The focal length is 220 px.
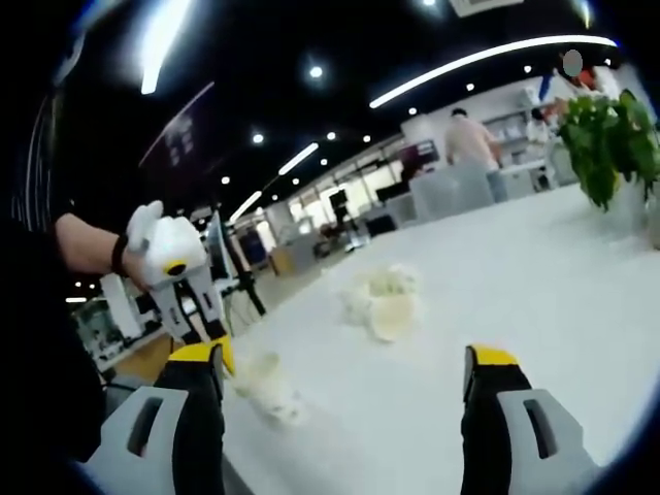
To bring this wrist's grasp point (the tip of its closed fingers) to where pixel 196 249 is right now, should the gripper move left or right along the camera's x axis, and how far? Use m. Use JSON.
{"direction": "left", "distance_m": 0.154}

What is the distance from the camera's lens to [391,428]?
167 mm

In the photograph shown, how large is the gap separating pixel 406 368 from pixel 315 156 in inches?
223.54

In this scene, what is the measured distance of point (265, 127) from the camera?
127.63 inches

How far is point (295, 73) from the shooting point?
2.236 metres

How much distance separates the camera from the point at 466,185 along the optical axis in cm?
95.2

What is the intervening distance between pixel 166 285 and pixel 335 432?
253 millimetres

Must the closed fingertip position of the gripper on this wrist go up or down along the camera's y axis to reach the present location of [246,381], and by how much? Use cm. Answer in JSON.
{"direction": "down", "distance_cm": 8.6}

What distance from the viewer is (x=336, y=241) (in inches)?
211.56

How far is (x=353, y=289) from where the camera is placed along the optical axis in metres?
0.417

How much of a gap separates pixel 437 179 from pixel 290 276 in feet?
15.025

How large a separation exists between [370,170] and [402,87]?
2.692 metres

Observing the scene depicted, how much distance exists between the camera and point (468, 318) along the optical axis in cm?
28.6

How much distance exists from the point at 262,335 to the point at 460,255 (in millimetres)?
583

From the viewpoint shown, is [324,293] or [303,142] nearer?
[324,293]

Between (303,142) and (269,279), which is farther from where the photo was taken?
(269,279)

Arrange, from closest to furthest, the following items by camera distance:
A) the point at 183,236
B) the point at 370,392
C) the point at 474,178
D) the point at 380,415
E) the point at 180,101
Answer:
the point at 183,236 < the point at 380,415 < the point at 370,392 < the point at 474,178 < the point at 180,101

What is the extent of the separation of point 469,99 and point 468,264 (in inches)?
199.23

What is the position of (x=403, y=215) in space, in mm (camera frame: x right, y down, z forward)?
(688, -395, 2317)

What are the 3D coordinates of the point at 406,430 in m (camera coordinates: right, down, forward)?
(0.066, 0.180, 0.157)

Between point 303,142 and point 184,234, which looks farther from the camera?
point 303,142

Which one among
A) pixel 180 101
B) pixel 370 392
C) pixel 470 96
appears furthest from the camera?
pixel 470 96

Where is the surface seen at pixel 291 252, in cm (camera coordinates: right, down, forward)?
(-119.1, 2.8, 515.9)

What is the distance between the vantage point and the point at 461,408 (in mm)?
151

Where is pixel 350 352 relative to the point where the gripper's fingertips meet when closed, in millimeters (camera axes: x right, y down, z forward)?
(4, 115, 213)

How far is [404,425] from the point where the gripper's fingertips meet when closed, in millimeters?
140

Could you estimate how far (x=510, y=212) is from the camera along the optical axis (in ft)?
2.124
